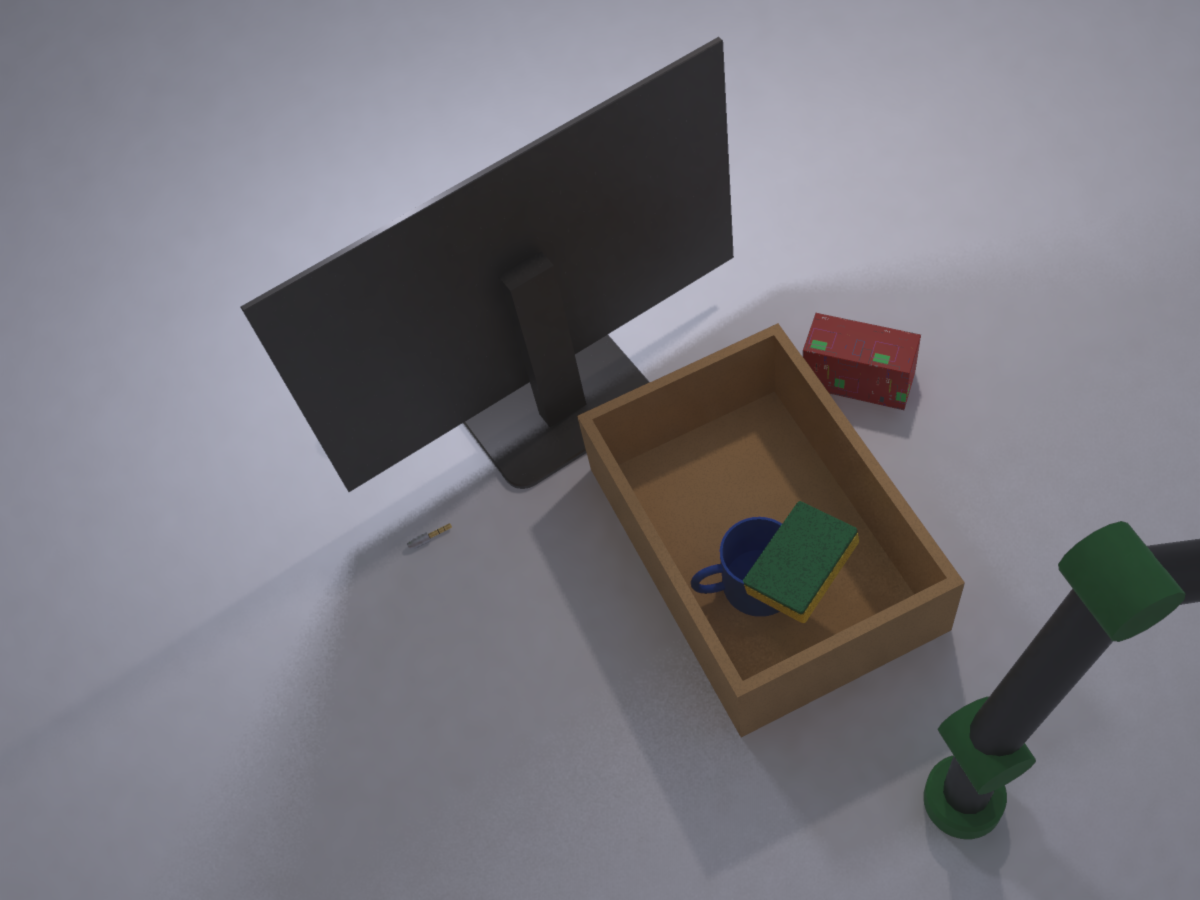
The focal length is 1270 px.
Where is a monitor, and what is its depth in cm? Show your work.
Position in the image: (512, 286)
Edge pixels: (316, 436), (730, 202)
Apparent size = √((730 - 316)² + (436 - 202)²) = 476 px
Actual size ≈ 55.4 cm
Depth = focal length · actual size / apparent size = 1270 · 55.4 / 476 = 147.8 cm
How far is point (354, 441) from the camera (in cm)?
141.7
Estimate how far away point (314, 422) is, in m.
1.35
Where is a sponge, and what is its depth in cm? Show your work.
Position in the image: (801, 561)
Edge pixels: (771, 605), (830, 516)
Apparent size = √((830 - 771)² + (605 - 516)²) = 107 px
Actual size ≈ 11.7 cm
Depth = focal length · actual size / apparent size = 1270 · 11.7 / 107 = 138.9 cm
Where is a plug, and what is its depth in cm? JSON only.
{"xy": [426, 537], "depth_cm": 151.1}
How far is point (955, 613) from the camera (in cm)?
134.4
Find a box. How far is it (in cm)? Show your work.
Position in the image: (862, 360)
Edge pixels: (803, 349), (914, 372)
Apparent size = √((914 - 803)² + (372 - 349)²) = 113 px
Actual size ≈ 13.0 cm
Depth = focal length · actual size / apparent size = 1270 · 13.0 / 113 = 146.1 cm
